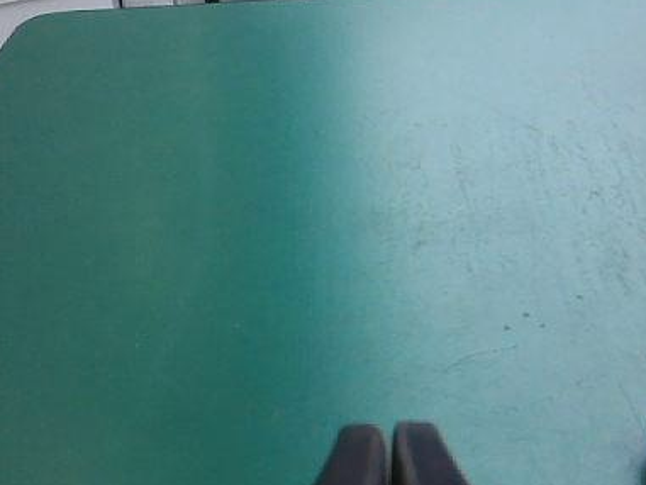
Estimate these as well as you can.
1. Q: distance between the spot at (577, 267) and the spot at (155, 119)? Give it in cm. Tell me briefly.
As the crow flies, the spot at (577, 267) to the spot at (155, 119) is 31.4cm.
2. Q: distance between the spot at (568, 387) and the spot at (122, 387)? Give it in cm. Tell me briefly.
As the crow flies, the spot at (568, 387) to the spot at (122, 387) is 20.1cm.
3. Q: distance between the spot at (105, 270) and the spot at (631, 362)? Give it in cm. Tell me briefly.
As the crow flies, the spot at (105, 270) to the spot at (631, 362) is 27.4cm.
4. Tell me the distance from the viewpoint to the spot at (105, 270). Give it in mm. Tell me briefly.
Seen from the camera, the spot at (105, 270) lies at a depth of 461mm.
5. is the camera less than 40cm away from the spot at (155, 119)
nope
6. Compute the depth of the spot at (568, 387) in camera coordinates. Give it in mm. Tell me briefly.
The camera is separated from the spot at (568, 387) by 362mm.
